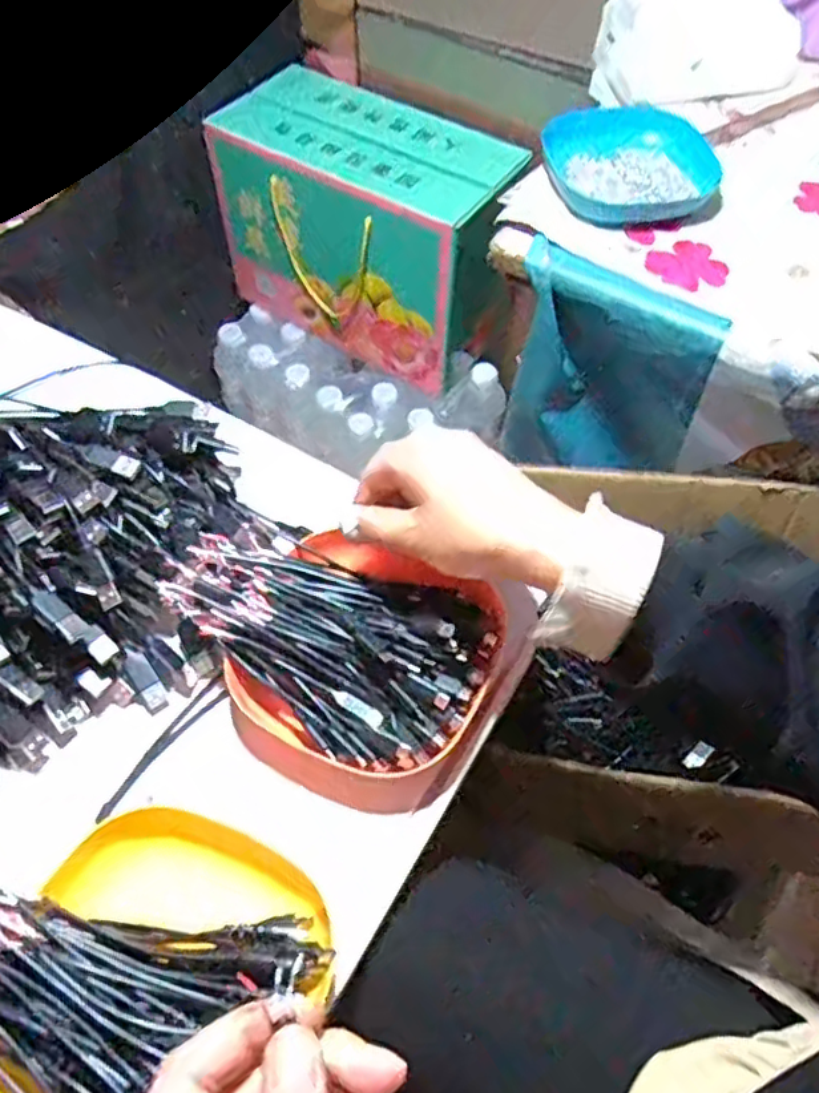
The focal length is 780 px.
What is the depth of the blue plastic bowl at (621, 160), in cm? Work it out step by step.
Opposite edges: (543, 164), (721, 165)
True span ~ 15.2 cm
Span in the image = sqrt((721 - 543)**2 + (165 - 164)**2) = 178 px
Distance = focal length * true span / span in the image = 780 * 15.2 / 178 = 66.6 cm
